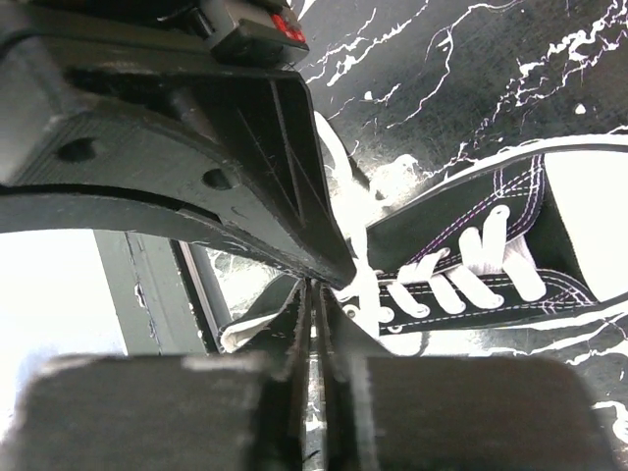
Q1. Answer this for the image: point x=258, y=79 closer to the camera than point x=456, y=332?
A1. Yep

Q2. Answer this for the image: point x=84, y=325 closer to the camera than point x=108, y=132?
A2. Nope

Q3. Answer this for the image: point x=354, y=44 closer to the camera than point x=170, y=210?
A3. Nope

